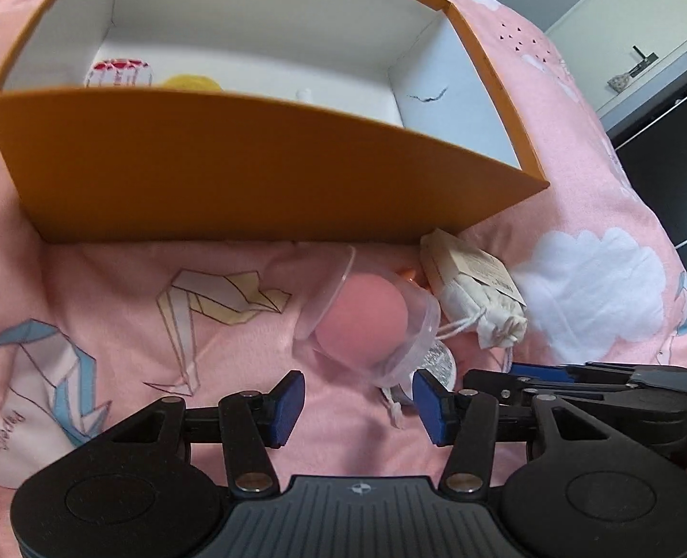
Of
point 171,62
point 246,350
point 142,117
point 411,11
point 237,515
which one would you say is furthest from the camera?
point 411,11

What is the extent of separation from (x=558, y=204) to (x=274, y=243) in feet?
0.72

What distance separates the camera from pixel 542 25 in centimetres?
182.5

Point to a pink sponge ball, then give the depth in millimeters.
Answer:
[373,326], 186 millimeters

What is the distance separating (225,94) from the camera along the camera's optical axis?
0.10 m

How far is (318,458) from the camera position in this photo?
6.95 inches

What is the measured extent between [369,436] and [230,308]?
108mm

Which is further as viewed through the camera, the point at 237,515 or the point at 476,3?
the point at 476,3

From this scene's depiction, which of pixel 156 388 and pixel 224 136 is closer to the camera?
pixel 224 136

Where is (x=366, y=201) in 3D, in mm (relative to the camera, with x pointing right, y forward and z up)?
(12, 197, 43)

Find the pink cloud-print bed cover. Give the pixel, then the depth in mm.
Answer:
(119, 309), 158 mm

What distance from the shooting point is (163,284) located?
6.88 inches

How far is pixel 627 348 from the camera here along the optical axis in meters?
0.23

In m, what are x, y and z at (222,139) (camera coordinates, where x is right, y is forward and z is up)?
(-0.046, 0.123, 0.053)

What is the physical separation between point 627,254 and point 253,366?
0.30m

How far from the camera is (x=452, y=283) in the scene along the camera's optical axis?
0.709 ft

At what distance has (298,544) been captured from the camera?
0.144ft

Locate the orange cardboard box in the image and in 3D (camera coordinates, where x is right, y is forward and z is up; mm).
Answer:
(244, 175), at (-44, 150, 46)

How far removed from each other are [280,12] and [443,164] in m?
0.23

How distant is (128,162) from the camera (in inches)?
4.65
